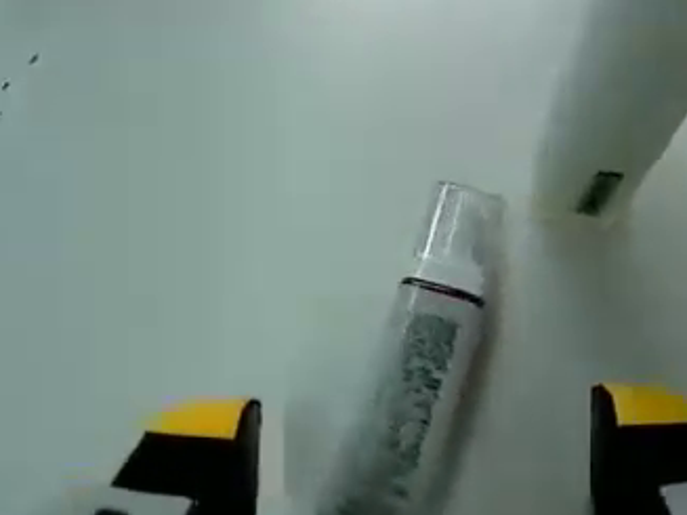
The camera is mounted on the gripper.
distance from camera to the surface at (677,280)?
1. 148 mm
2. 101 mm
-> 1
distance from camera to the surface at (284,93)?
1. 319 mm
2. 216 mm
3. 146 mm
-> 2
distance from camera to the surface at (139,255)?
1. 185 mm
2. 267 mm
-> 1
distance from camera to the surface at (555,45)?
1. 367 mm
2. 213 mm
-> 2
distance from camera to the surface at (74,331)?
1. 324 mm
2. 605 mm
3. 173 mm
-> 3
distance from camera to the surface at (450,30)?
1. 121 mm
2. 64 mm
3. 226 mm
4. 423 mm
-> 3
